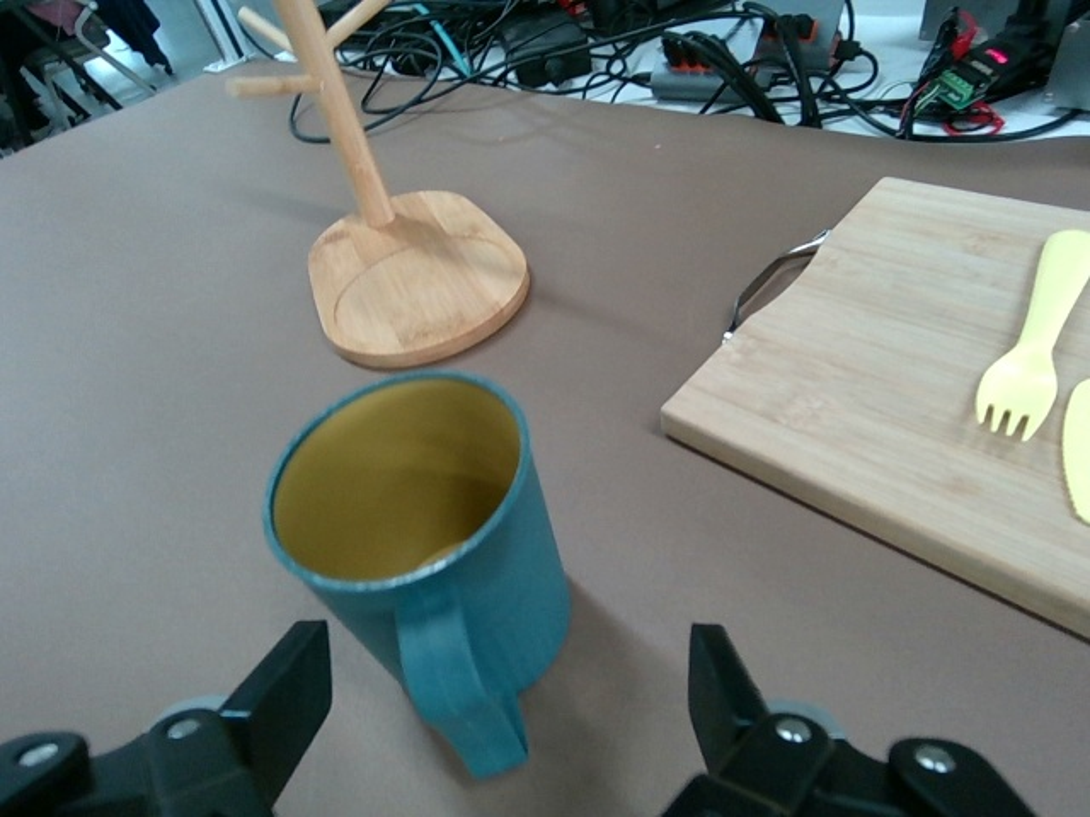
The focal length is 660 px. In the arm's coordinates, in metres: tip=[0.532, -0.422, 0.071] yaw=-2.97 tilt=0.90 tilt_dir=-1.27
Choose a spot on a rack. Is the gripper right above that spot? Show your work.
Rack: at (394, 239)
Going straight down, the gripper lands at: (563, 773)
Gap right in the image ~ -0.113 m
Gap up in the image ~ 0.365 m
Image right, in the arm's axes = (cos(yaw), sin(yaw)) = (cos(-2.97), sin(-2.97)) = (-0.985, -0.171)
Image up, in the arm's axes = (-sin(yaw), cos(yaw)) = (0.171, -0.985)
Move = gap right * image right + gap up * image up = -0.113 * (-0.985, -0.171) + 0.365 * (0.171, -0.985) = (0.174, -0.340) m
New position = tip + move = (0.532, -0.422) + (0.174, -0.340) = (0.706, -0.762) m
Distance to move = sqrt(0.174**2 + (-0.340)**2) = 0.382 m
Lined up (within 0.02 m)? 0.382 >= 0.02, so no
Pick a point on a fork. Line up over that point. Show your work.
Fork: at (1027, 361)
Going straight down, the gripper lands at: (563, 773)
Gap right in the image ~ 0.206 m
Gap up in the image ~ 0.137 m
Image right, in the arm's axes = (cos(yaw), sin(yaw)) = (cos(-2.97), sin(-2.97)) = (-0.985, -0.171)
Image up, in the arm's axes = (-sin(yaw), cos(yaw)) = (0.171, -0.985)
Move = gap right * image right + gap up * image up = 0.206 * (-0.985, -0.171) + 0.137 * (0.171, -0.985) = (-0.179, -0.170) m
New position = tip + move = (0.532, -0.422) + (-0.179, -0.170) = (0.353, -0.592) m
Distance to move = sqrt((-0.179)**2 + (-0.170)**2) = 0.247 m
Lined up before moving (within 0.02 m)? 0.247 >= 0.02, so no
